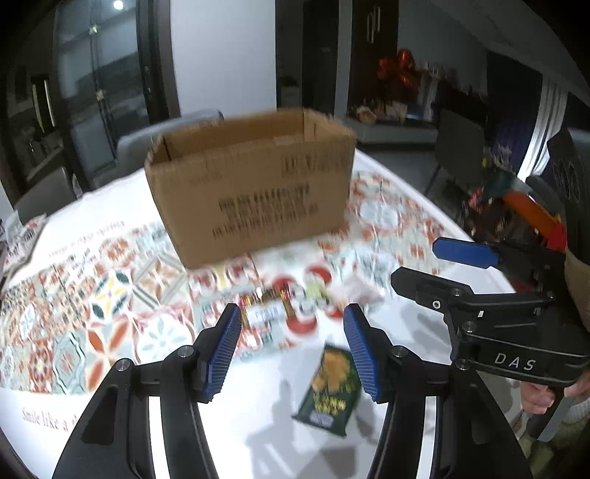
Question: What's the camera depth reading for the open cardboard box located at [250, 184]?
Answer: about 225 millimeters

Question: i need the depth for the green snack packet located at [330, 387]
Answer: about 178 millimeters

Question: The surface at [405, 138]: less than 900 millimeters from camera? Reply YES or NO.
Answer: NO

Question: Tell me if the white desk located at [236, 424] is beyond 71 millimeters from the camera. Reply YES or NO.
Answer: YES

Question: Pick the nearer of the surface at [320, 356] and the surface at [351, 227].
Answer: the surface at [320, 356]

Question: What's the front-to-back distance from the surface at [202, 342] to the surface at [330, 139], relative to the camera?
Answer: about 132 millimeters

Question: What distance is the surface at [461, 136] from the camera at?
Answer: about 957 millimeters

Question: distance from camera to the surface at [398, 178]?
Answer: about 460 millimeters

